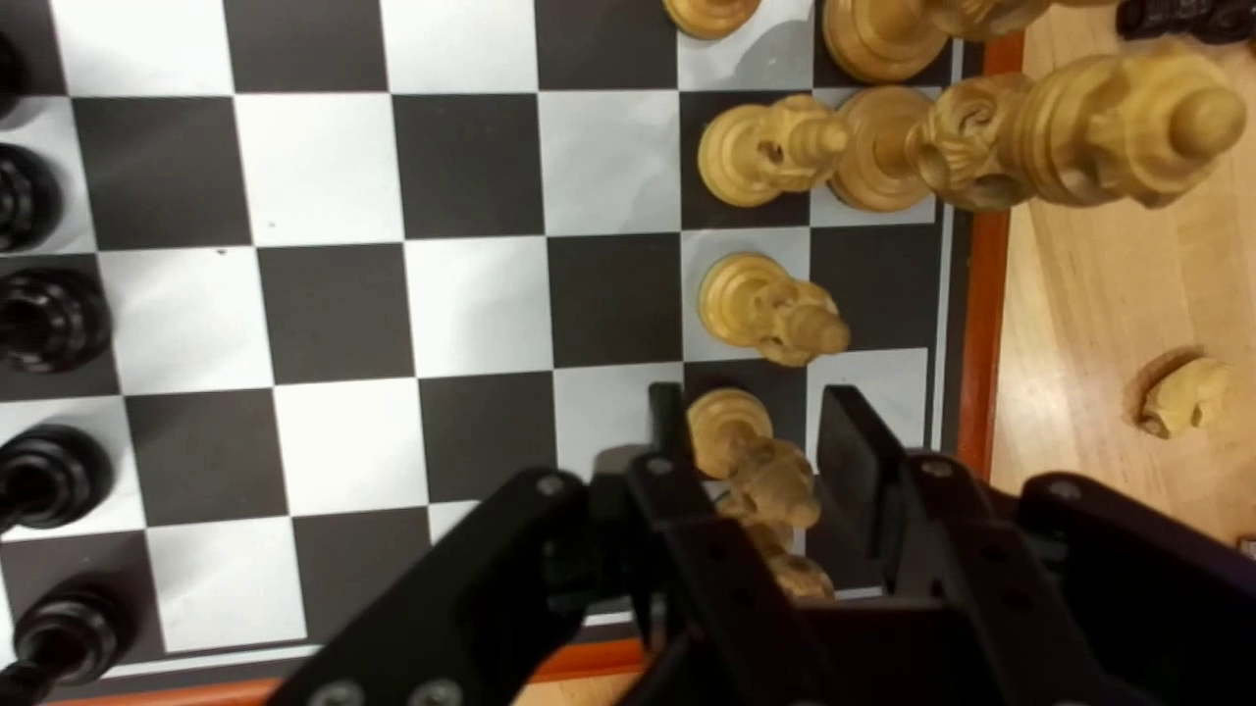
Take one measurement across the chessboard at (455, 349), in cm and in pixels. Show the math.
True size ≈ 25.5 cm
Endpoints: (110, 349), (963, 349)
Size in the image = 963 − 110 = 853 px
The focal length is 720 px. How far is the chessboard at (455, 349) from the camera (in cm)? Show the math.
Depth = focal length × true size ÷ size in the image = 720 × 25.5 ÷ 853 = 21.5 cm
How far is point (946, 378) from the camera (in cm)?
23.5
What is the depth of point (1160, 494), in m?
0.282
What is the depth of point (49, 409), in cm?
20.1
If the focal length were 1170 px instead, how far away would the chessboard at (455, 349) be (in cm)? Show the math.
Depth = focal length × true size ÷ size in the image = 1170 × 25.5 ÷ 853 = 35.0 cm
